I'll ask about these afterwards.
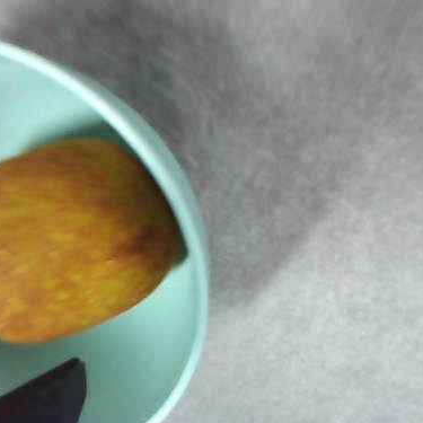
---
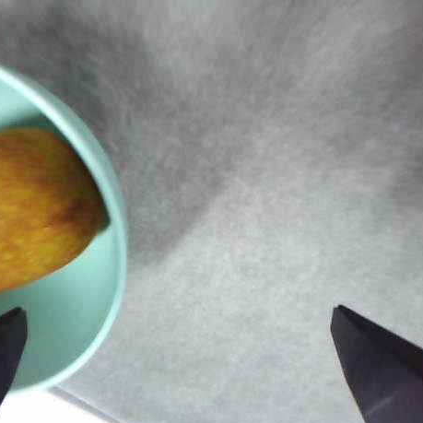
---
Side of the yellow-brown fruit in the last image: left.
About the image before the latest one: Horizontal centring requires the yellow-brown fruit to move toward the right.
